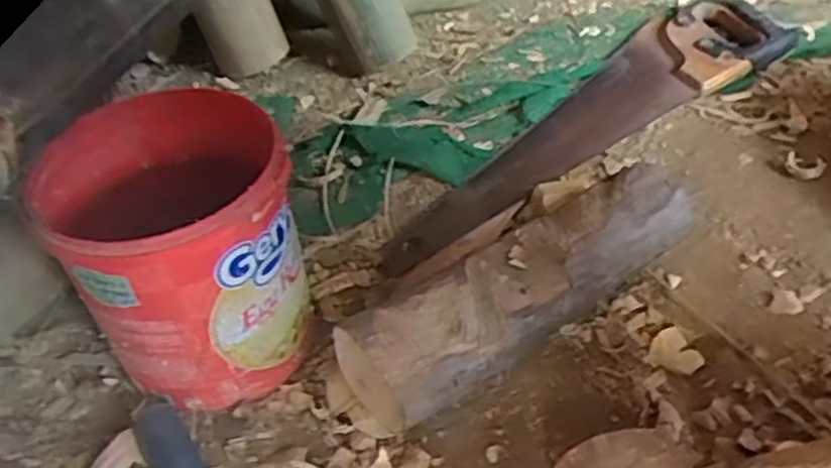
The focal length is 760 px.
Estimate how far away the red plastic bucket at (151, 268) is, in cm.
48.1
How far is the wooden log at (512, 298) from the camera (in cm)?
51.3
